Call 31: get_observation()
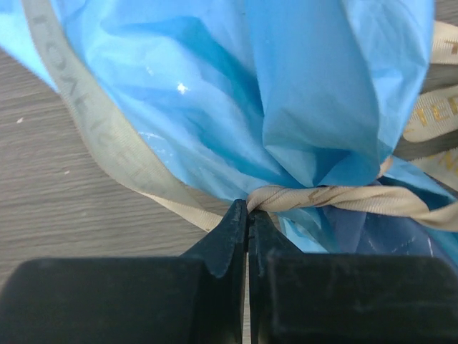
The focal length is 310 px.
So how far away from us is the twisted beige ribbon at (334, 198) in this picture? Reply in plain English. It's 0.134 m away.
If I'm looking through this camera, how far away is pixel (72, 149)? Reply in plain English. Estimated at 0.212 m.
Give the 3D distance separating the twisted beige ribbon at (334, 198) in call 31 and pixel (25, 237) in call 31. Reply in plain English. Straight line: 0.218 m.
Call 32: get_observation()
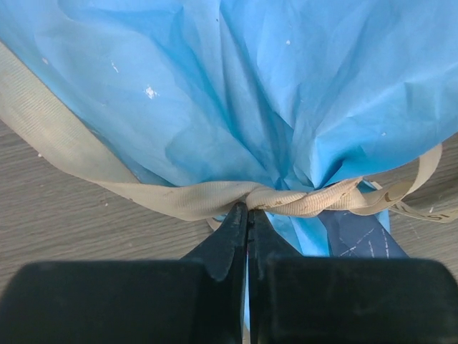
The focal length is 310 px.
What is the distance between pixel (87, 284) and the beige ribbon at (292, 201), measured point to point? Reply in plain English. The distance is about 0.106 m.
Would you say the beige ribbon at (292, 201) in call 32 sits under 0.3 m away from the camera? yes
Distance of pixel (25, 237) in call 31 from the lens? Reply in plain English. About 0.230 m.
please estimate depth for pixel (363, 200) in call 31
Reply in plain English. The depth is 0.129 m.
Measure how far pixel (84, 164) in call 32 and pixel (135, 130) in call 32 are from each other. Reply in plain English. Close to 0.036 m.
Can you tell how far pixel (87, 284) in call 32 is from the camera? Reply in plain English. The depth is 0.034 m.
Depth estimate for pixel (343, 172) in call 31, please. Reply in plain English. Its depth is about 0.140 m.
